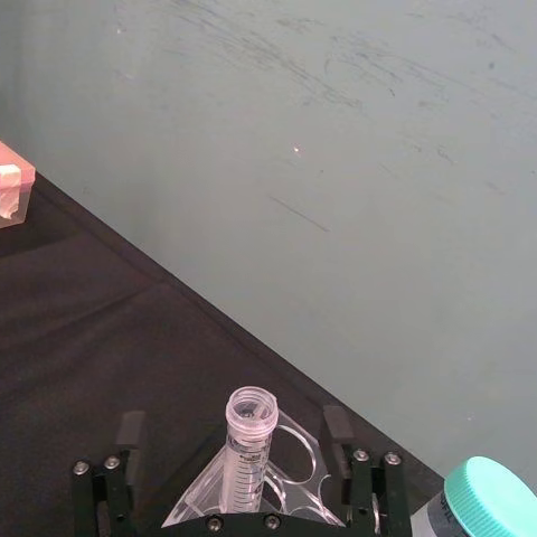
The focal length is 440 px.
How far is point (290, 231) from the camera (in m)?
0.70
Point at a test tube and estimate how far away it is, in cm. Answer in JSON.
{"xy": [252, 408], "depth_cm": 15.6}
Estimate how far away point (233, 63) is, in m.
0.66
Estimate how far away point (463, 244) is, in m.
0.57
